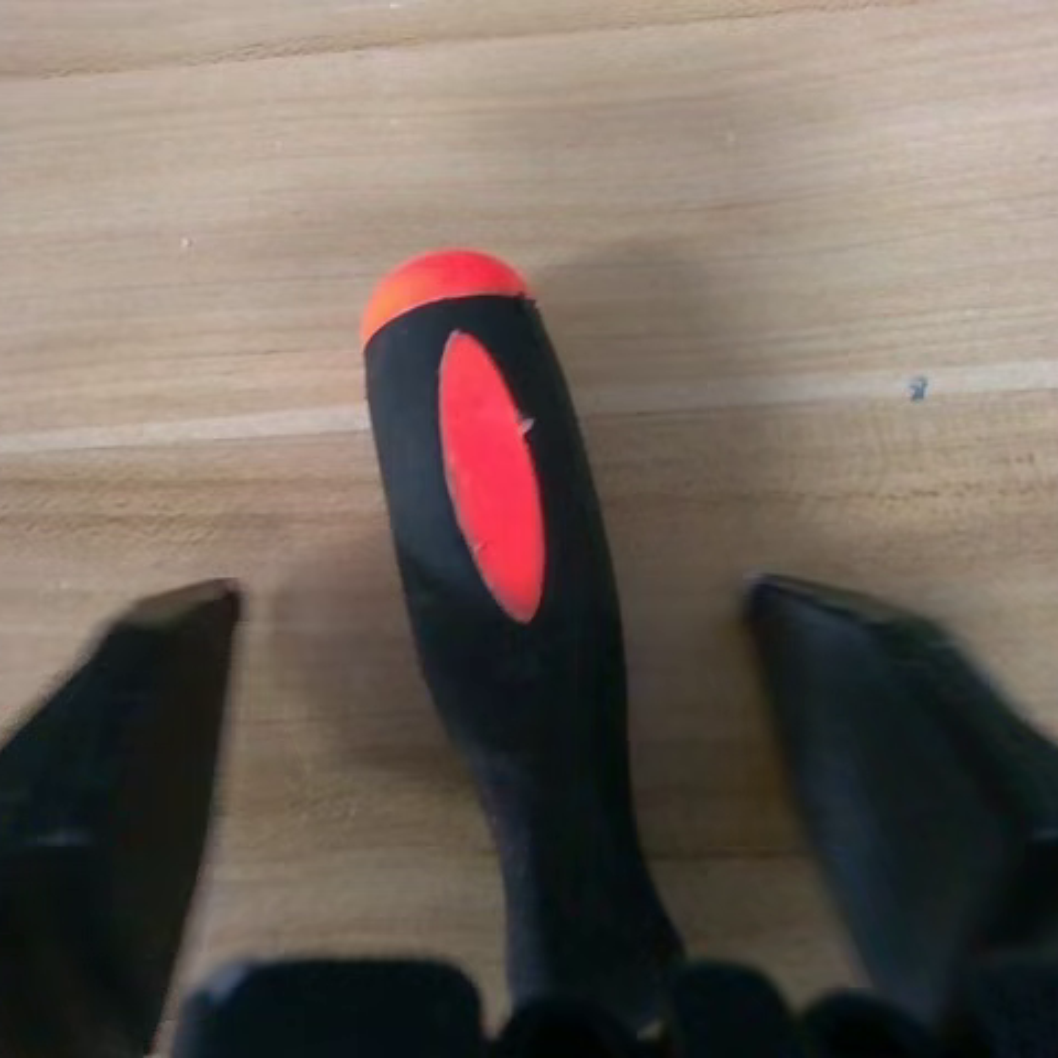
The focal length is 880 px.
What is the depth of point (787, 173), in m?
0.13
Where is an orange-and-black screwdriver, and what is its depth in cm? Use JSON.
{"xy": [492, 497], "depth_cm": 9.1}
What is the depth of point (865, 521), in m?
0.11
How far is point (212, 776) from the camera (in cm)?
9.5
